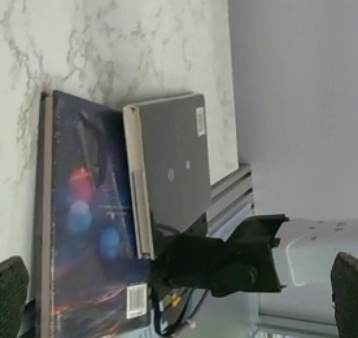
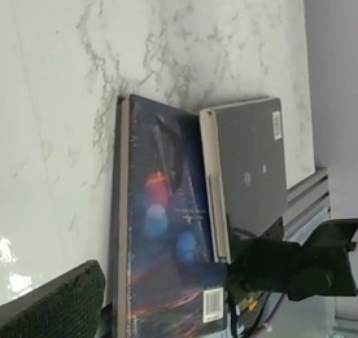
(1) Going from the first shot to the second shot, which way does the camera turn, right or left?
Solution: left
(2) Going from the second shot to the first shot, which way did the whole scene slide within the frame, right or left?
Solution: left
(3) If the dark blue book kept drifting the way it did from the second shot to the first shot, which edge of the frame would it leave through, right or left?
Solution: left
